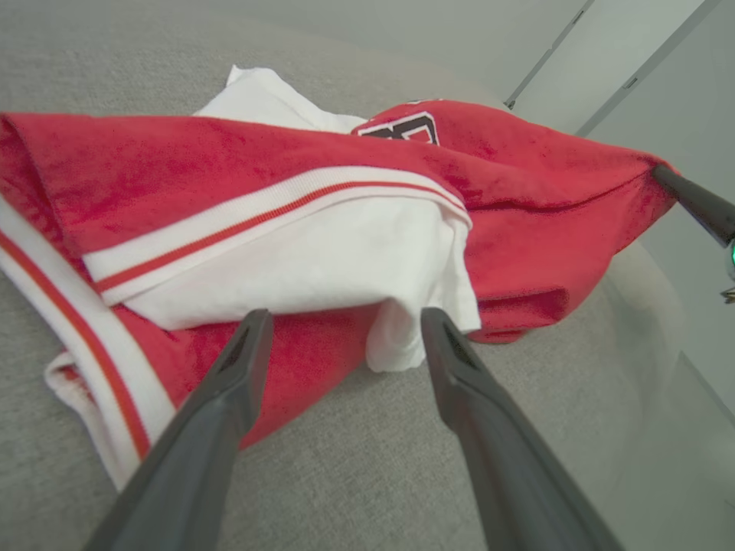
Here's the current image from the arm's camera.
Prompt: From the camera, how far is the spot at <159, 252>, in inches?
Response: around 4.6 inches

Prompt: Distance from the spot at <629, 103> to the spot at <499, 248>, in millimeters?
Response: around 1114 millimeters

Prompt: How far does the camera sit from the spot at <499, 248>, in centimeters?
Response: around 21.2 centimeters

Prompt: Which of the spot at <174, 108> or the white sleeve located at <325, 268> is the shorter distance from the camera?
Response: the white sleeve located at <325, 268>

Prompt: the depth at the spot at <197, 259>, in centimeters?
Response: around 12.3 centimeters

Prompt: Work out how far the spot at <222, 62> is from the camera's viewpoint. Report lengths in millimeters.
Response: around 257 millimeters

